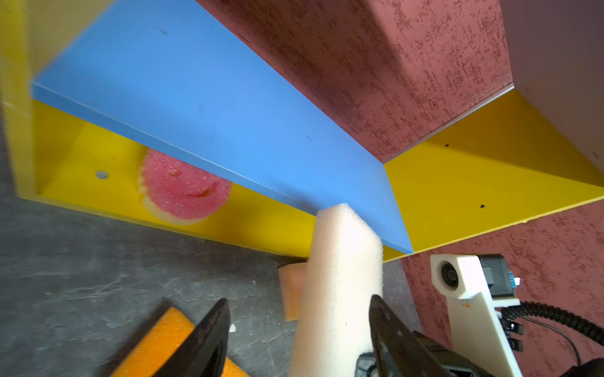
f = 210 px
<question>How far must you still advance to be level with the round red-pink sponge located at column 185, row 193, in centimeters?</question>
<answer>15.4 centimeters</answer>
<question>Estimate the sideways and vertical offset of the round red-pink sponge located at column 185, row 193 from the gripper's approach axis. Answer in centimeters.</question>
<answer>12.7 centimeters to the left and 2.6 centimeters down</answer>
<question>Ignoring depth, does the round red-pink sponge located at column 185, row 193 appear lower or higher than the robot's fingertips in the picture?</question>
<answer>higher</answer>
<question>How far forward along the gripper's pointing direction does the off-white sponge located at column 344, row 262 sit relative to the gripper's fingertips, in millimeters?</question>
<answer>52 millimeters</answer>
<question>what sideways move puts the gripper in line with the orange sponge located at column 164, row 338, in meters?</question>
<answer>0.125 meters to the left</answer>
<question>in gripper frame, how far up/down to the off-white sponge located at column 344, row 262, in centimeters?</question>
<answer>2.6 centimeters down</answer>
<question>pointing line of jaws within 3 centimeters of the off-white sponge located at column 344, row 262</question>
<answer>nope</answer>
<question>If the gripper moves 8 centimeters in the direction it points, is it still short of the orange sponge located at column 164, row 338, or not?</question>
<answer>nope</answer>
